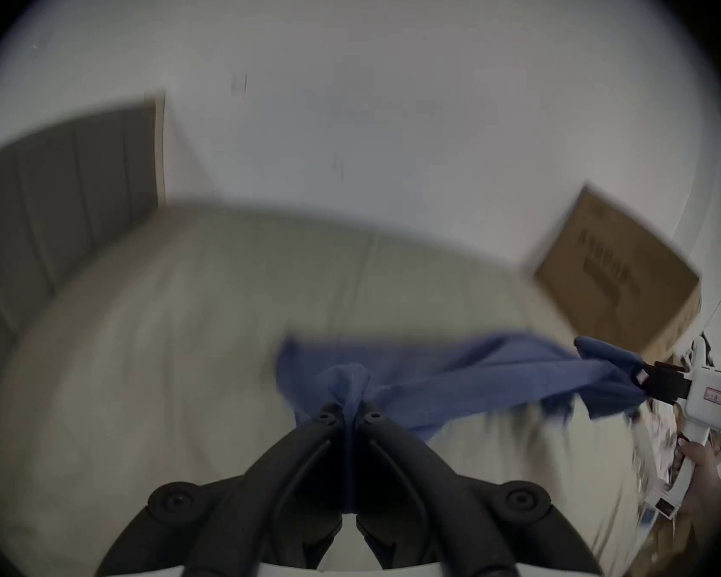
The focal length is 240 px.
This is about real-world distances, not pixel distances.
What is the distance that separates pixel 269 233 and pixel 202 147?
0.410m

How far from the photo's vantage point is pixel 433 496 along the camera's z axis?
4.5cm

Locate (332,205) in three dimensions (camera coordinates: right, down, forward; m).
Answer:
(-0.086, -0.262, 0.736)

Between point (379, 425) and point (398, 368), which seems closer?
point (379, 425)

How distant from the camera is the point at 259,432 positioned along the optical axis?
21.2 centimetres

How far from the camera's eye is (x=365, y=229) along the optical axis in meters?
0.686

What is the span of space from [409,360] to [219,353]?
0.877 feet

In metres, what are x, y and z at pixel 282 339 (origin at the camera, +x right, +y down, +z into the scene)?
(-0.106, 0.070, 0.317)

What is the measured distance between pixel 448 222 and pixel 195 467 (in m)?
0.886

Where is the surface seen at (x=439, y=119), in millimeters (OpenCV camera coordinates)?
(231, -488, 575)

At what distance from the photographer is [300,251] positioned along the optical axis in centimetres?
50.3

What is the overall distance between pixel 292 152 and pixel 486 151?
0.592m

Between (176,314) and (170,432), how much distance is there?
7.01 inches

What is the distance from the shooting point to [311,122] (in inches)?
22.42

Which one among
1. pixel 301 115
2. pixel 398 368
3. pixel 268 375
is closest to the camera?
pixel 268 375

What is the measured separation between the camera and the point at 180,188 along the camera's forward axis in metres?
0.626

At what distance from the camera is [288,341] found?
31.4cm

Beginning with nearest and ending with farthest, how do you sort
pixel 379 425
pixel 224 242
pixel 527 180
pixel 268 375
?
pixel 379 425 → pixel 268 375 → pixel 224 242 → pixel 527 180

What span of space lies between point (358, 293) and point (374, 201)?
410 mm

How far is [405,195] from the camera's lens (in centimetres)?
72.9

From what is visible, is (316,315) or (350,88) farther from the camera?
(350,88)

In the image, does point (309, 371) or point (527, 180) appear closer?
point (309, 371)

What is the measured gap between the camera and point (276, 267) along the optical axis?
1.441ft
